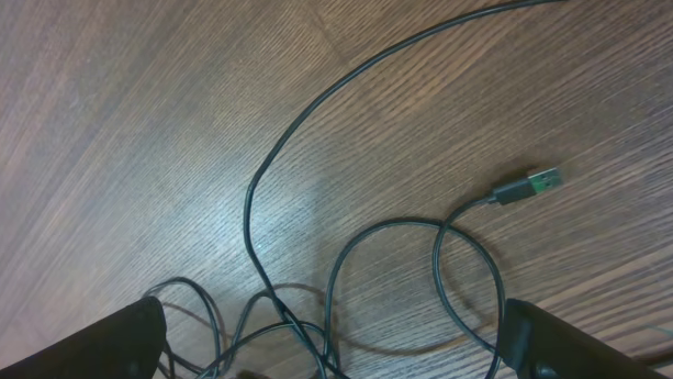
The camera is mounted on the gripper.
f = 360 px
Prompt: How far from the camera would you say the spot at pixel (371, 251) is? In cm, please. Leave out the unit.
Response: 21.7

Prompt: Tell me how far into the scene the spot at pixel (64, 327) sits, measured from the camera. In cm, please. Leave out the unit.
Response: 36.4

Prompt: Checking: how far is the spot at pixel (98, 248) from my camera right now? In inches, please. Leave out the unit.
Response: 12.6

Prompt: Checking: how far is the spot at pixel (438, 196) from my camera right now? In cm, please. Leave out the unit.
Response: 19.6

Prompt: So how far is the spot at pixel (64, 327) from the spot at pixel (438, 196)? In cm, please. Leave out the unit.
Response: 39.9

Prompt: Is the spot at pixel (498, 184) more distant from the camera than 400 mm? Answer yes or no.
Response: No

